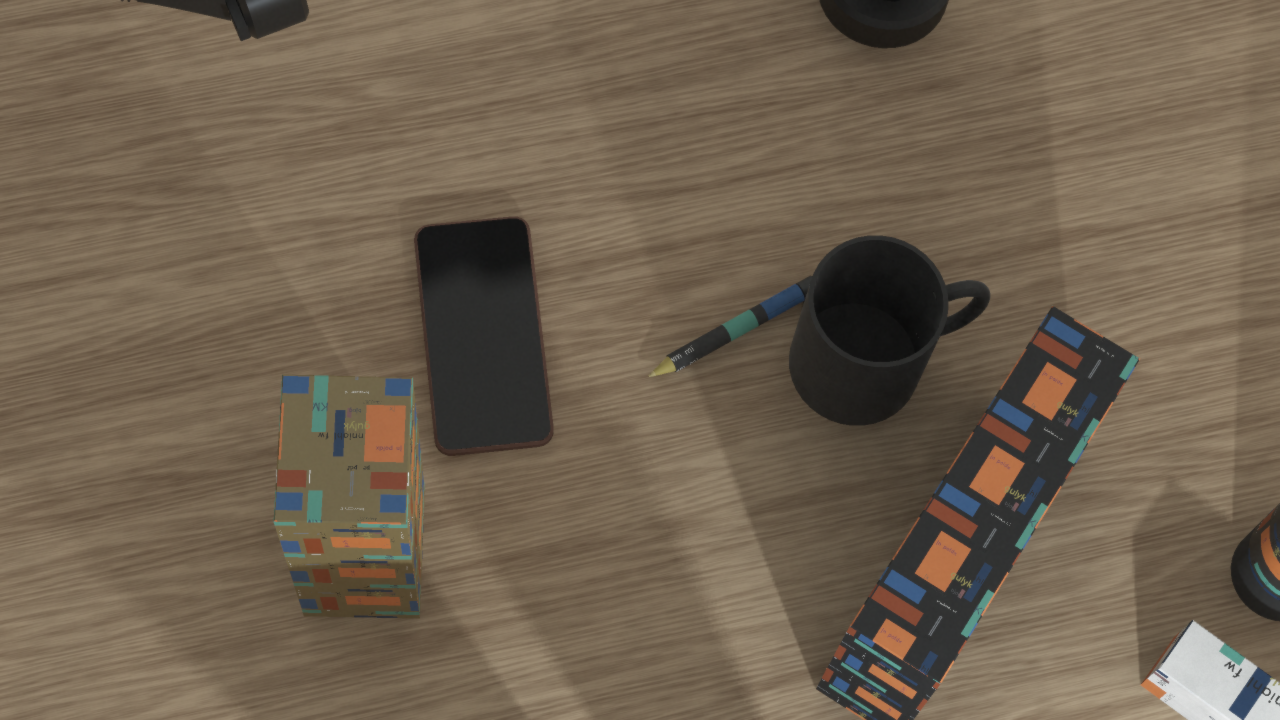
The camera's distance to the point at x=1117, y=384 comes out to 1.43 m.
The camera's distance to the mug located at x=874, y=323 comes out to 1.61 m.
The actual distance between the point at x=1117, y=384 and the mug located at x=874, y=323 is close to 0.22 m.
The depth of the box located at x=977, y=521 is 1.40 m.
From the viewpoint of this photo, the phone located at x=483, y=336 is 1.59 m away.
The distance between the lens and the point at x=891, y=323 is 1.61 m.
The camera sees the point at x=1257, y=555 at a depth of 1.51 m.
